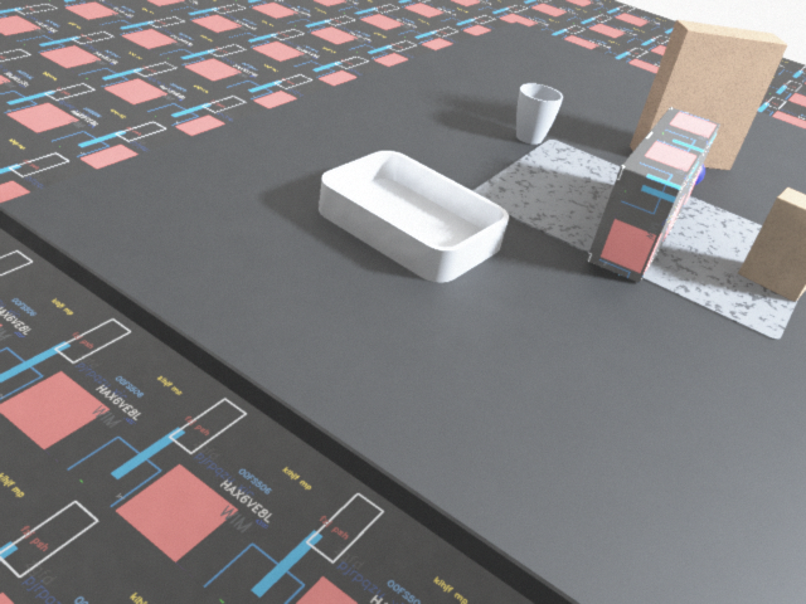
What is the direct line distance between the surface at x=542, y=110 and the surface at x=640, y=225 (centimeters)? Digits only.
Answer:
29
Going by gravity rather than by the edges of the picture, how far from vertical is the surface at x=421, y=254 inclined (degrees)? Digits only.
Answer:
0
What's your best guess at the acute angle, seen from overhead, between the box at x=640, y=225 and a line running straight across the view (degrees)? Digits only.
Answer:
60
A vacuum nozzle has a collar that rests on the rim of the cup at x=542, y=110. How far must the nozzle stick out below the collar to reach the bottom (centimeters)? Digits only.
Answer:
6
